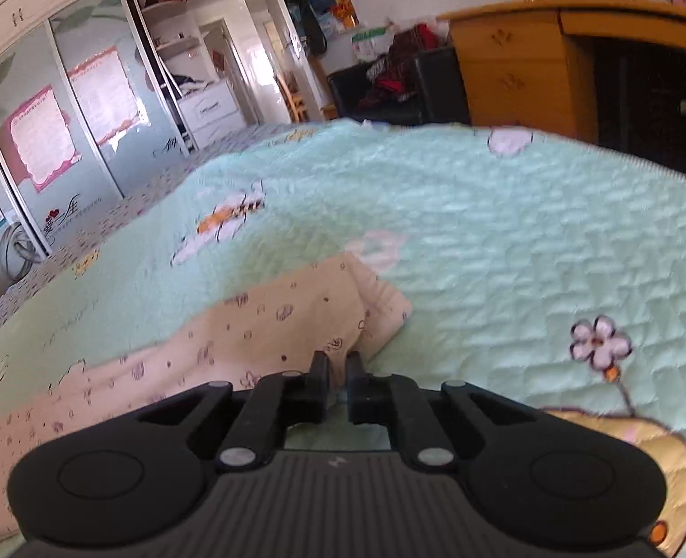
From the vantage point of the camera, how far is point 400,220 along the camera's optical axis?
0.251 meters

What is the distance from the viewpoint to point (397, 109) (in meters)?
1.172

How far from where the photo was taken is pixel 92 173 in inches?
65.43

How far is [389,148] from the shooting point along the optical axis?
0.372 m

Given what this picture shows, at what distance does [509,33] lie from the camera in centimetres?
66.7

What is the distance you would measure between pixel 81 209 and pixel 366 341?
2.379 m

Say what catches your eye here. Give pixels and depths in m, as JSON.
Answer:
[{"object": "wooden desk", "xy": [518, 61], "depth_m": 0.708}]

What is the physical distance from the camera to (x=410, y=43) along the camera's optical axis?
3.786 ft

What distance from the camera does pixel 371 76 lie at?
1.358m

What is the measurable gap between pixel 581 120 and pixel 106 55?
8.211ft

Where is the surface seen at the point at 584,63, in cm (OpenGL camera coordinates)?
(67.4, 59.9, -60.7)

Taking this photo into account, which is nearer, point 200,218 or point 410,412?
point 410,412

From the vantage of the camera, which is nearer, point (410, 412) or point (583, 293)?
point (410, 412)

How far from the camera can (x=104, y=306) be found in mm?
333

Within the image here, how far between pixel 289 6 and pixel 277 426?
2.701 m

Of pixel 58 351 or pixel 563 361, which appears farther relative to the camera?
pixel 58 351

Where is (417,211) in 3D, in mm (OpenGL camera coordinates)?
(58, 52, -252)

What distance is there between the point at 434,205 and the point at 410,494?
23.2 cm
